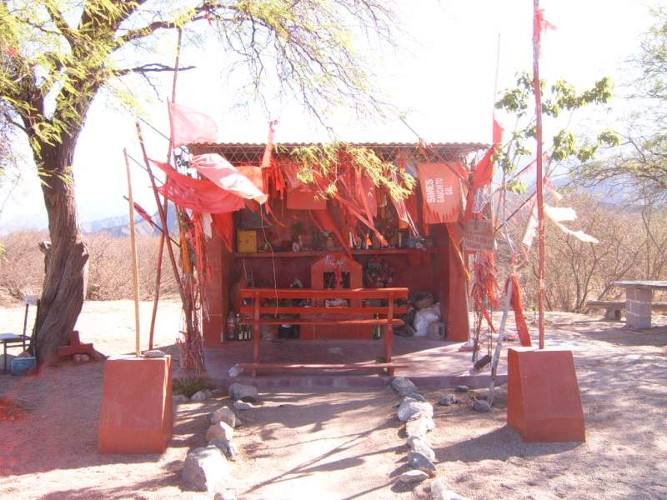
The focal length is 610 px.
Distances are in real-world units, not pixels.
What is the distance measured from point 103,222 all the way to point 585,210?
59598 millimetres

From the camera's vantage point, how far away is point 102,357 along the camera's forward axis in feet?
28.9

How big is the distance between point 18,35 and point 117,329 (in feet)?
27.5

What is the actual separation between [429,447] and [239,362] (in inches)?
150

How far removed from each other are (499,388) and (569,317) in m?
7.68

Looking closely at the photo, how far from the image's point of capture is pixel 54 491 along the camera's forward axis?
4070 mm

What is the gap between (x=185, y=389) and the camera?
6.68 metres

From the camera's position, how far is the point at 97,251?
1906 centimetres

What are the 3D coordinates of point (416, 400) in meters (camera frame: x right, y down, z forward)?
(0.83, 1.50, 6.09)

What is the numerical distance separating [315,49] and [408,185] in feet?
6.71

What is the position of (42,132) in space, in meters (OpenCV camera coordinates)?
(-2.21, -0.90, 4.65)

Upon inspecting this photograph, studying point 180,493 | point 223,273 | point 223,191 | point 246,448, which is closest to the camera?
point 180,493

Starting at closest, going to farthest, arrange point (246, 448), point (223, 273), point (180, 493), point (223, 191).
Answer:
1. point (180, 493)
2. point (246, 448)
3. point (223, 191)
4. point (223, 273)

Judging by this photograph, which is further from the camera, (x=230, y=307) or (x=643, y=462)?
(x=230, y=307)

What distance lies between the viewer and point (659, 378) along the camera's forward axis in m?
7.16

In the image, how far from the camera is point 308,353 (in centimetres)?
859

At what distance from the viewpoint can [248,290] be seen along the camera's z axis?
6.77 metres

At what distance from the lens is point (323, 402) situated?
645cm

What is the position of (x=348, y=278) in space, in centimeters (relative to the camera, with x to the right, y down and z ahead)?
(25, 46, 984)

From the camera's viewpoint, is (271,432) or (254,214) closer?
(271,432)

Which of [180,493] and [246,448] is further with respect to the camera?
[246,448]

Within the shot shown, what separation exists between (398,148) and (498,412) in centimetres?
387

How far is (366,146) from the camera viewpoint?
827 cm
